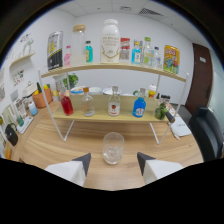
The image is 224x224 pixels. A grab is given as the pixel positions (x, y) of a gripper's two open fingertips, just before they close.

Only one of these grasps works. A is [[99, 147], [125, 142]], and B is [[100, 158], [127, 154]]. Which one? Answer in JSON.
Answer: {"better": "A", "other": "slips"}

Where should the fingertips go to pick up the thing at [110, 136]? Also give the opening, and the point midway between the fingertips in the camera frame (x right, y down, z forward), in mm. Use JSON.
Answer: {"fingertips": [[100, 144], [126, 145]], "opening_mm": 81, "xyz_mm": [4, 102, 259]}

